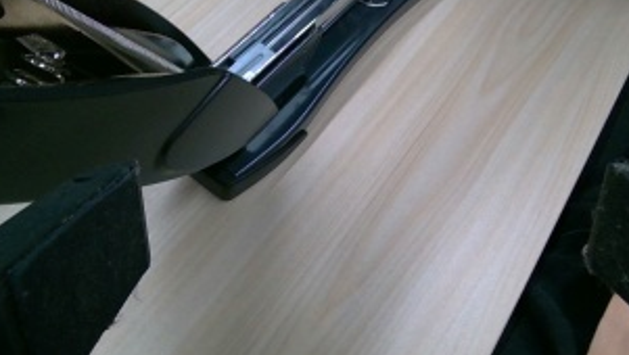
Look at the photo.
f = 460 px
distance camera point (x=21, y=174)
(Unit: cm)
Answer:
roughly 7.8 cm
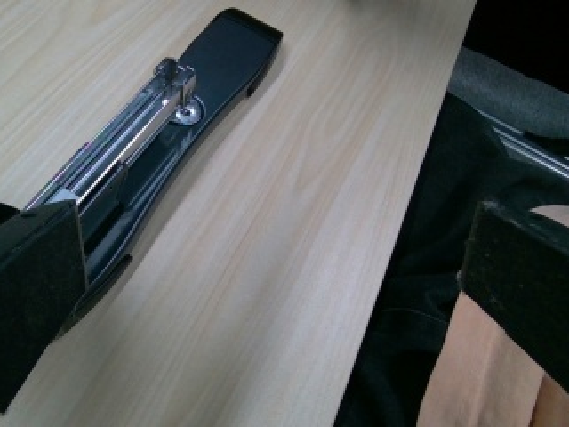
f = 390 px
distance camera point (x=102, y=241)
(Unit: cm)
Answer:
roughly 17.7 cm
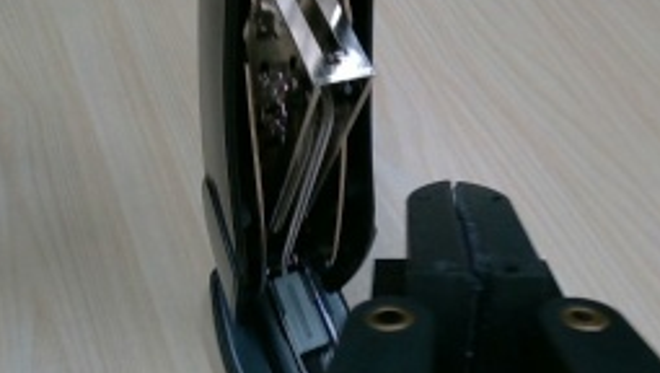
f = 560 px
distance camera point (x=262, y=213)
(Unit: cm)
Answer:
roughly 16.5 cm
